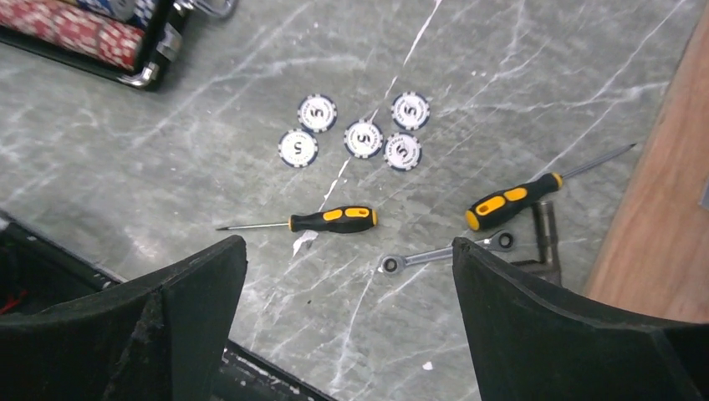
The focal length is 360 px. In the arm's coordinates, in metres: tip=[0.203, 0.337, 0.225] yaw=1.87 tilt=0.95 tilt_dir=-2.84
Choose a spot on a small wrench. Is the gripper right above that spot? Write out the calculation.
Small wrench: at (443, 252)
Going straight down, the gripper lands at: (357, 234)
Error right in the picture ≈ 0.088 m
Error up in the picture ≈ -0.018 m
Picture right, in the arm's axes = (cos(yaw), sin(yaw)) = (cos(1.87), sin(1.87)) = (-0.295, 0.956)
Picture up, in the arm's axes = (-sin(yaw), cos(yaw)) = (-0.956, -0.295)
Move = error right * picture right + error up * picture up = 0.088 * (-0.295, 0.956) + (-0.018) * (-0.956, -0.295) = (-0.009, 0.089) m
Target = tip + move = (0.203, 0.337) + (-0.009, 0.089) = (0.194, 0.426) m
Length of the move = sqrt((-0.009)^2 + 0.089^2) = 0.089 m
Lined up (within 0.02 m)? 0.089 >= 0.02, so no
